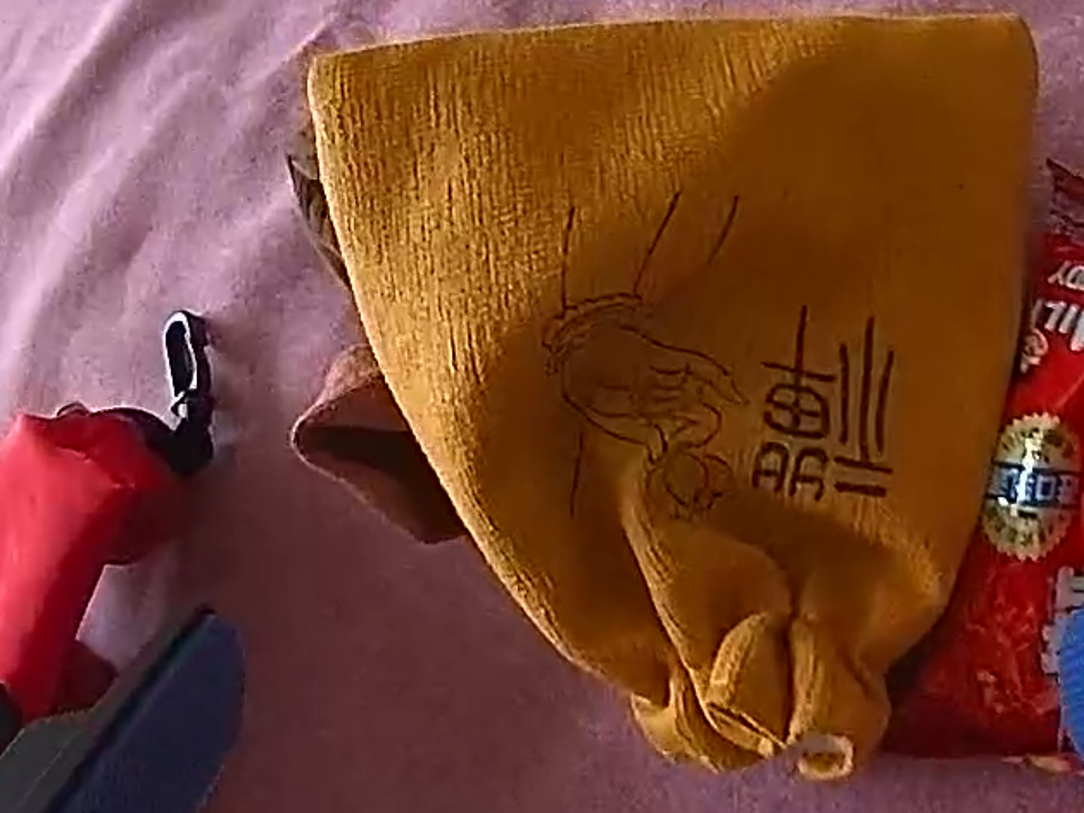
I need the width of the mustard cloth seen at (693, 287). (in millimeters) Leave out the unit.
102
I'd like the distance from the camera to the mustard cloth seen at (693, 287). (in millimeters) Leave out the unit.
171
